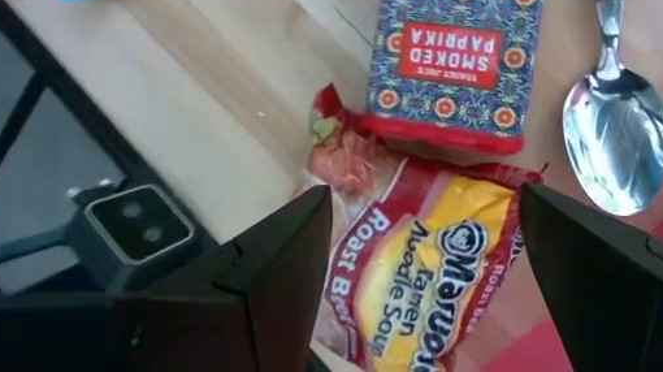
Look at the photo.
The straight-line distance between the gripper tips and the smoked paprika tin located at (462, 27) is 7.8 cm.
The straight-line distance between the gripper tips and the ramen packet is 7.5 cm.
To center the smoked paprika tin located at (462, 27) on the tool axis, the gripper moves 1.5 cm right and 3.8 cm up.
